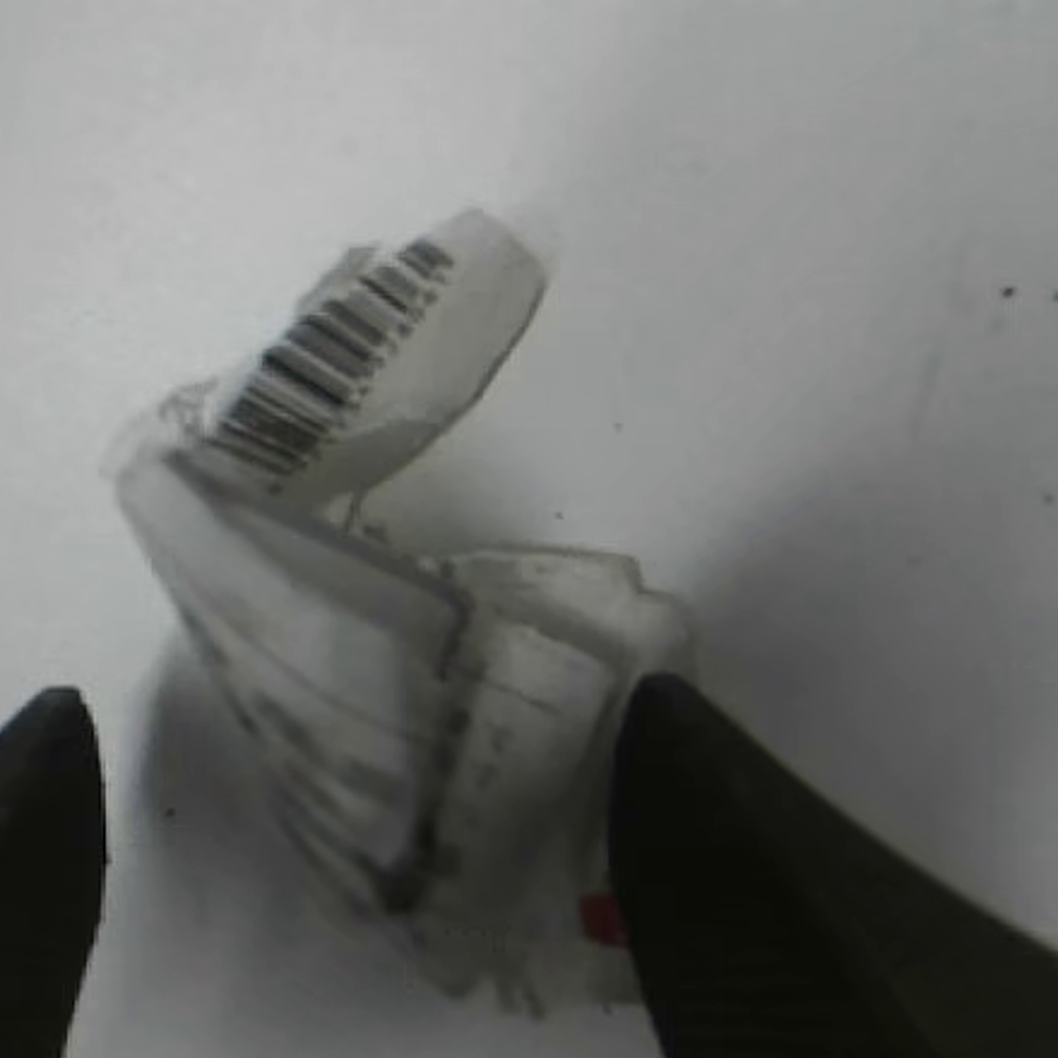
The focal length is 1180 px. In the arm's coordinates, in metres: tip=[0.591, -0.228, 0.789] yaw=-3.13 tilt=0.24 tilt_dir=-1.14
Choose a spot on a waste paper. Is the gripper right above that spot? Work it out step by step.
Waste paper: at (402, 698)
Where the gripper would land: (361, 780)
Offset right in the image ≈ 0.005 m
Offset up in the image ≈ 0.017 m
Image right, in the arm's axes = (cos(yaw), sin(yaw)) = (cos(-3.13), sin(-3.13)) = (-1.000, -0.012)
Image up, in the arm's axes = (-sin(yaw), cos(yaw)) = (0.012, -1.000)
Move = offset right * image right + offset up * image up = 0.005 * (-1.000, -0.012) + 0.017 * (0.012, -1.000) = (-0.005, -0.017) m
New position = tip + move = (0.591, -0.228) + (-0.005, -0.017) = (0.586, -0.245) m
Length of the move = sqrt((-0.005)^2 + (-0.017)^2) = 0.018 m
Lined up (within 0.02 m)? 0.018 < 0.02, so yes
